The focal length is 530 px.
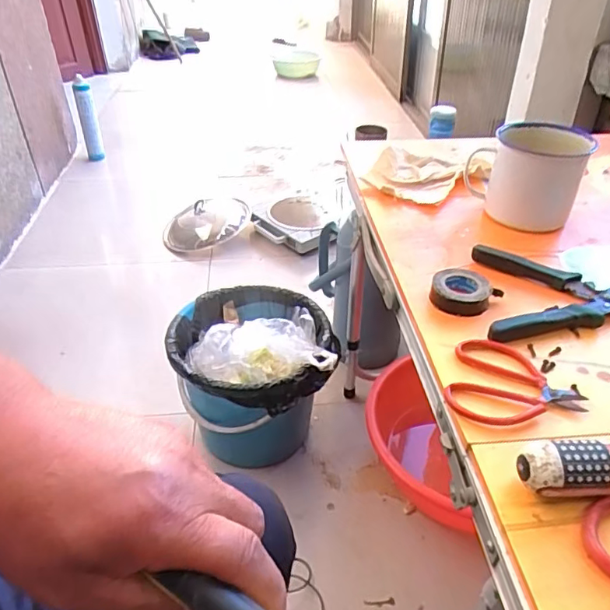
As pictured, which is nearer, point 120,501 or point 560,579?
point 120,501

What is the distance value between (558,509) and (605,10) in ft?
2.928

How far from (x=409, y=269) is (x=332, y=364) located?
1.084 feet

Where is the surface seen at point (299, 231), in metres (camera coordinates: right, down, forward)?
(-0.014, -0.208, 1.510)

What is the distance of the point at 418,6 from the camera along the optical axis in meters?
1.822

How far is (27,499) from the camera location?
19.7cm

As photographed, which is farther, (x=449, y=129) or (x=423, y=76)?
(x=423, y=76)

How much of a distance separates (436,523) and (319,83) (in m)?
1.951

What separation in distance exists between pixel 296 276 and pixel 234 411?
2.377 ft

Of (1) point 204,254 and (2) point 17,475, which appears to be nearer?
(2) point 17,475

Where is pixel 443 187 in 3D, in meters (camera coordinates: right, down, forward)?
(0.177, -0.151, 0.681)

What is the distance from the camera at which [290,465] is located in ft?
3.283

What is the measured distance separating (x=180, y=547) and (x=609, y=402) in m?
0.343

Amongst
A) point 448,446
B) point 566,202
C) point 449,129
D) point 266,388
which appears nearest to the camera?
point 448,446

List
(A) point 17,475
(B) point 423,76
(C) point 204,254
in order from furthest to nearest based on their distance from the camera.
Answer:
(B) point 423,76
(C) point 204,254
(A) point 17,475

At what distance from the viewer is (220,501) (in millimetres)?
233

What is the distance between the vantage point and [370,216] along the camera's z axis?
25.86 inches

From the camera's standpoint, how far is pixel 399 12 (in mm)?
2255

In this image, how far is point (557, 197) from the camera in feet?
1.926

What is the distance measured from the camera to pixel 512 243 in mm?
617

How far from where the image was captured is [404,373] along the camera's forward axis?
101.1 cm

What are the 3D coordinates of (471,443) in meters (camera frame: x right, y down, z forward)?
(0.118, 0.098, 0.377)

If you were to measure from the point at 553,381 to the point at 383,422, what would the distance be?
620mm
